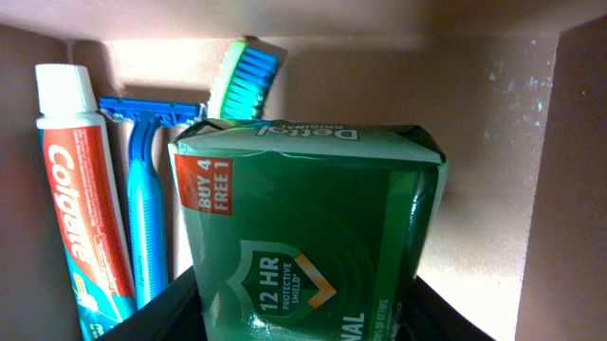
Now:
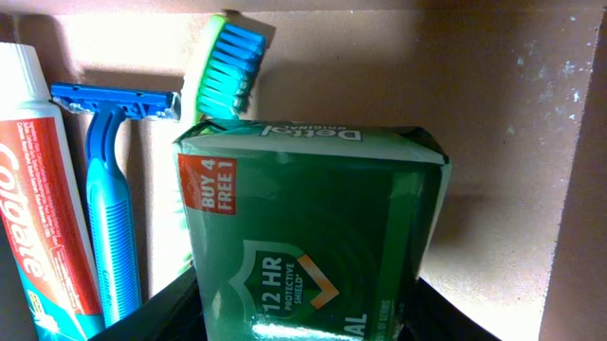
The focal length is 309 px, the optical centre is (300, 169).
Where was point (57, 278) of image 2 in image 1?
[98, 263]
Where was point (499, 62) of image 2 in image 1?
[475, 78]
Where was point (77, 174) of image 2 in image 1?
[117, 173]
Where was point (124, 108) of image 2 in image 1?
[160, 117]
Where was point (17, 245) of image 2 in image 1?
[67, 233]
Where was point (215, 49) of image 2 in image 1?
[237, 68]
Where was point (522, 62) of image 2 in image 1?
[493, 77]
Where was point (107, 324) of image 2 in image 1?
[138, 304]
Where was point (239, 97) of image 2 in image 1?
[256, 108]
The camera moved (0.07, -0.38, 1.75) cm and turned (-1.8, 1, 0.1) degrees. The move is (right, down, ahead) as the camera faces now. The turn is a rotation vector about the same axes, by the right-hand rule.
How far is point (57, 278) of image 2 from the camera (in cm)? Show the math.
Same point in image 1: (98, 263)
Lens distortion: small
Without the rotation = (98, 263) rotated by (1.8, -1, -0.1) degrees = (92, 254)
Parallax in x = 92 - 57 = 35 px
Pixels from centre = 92 - 300 = -208 px
Depth = (focal length × move right - pixels from centre × move ahead) / parallax = (309 × 0.07 - (-208) × 1.75) / 35 = (21.63 - (-364)) / 35 = 385.63 / 35 = 11.0 cm
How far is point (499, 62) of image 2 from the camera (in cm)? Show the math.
Same point in image 1: (475, 78)
Lens distortion: small
Without the rotation = (475, 78) rotated by (1.8, -1, -0.1) degrees = (469, 68)
Parallax in x = 469 - 499 = -30 px
Pixels from centre = 469 - 300 = 169 px
Depth = (focal length × move right - pixels from centre × move ahead) / parallax = (309 × 0.07 - 169 × 1.75) / (-30) = (21.63 - 295.75) / (-30) = -274.12 / (-30) = 9.1 cm
